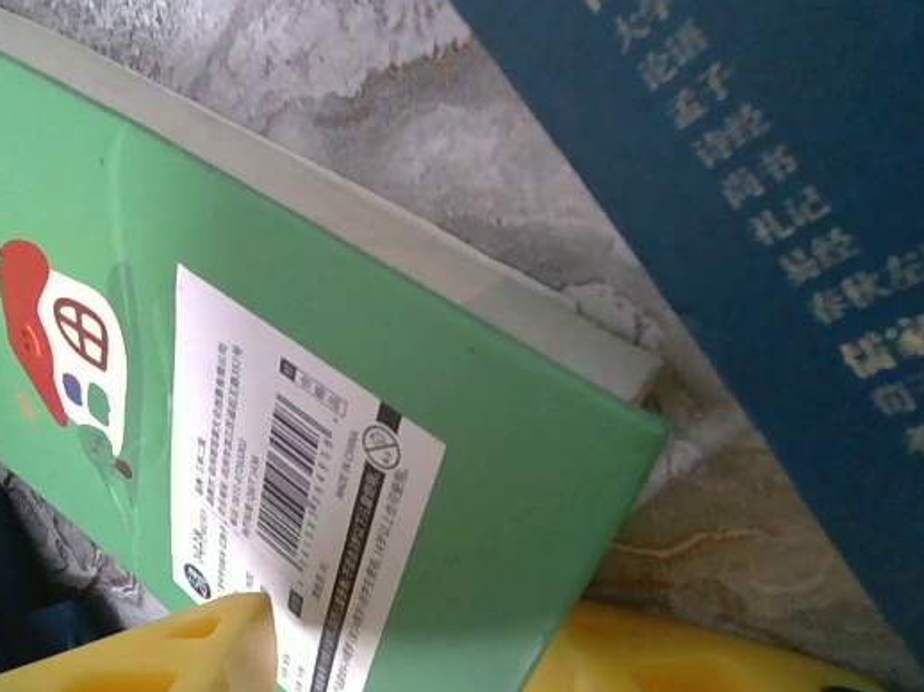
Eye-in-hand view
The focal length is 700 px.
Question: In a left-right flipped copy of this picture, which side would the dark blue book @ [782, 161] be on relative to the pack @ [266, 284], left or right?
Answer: left

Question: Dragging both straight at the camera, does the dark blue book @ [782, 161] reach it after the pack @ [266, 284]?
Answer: no

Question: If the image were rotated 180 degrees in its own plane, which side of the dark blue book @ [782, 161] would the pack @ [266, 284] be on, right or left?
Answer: right

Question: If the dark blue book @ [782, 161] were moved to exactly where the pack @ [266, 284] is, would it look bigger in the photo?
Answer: no

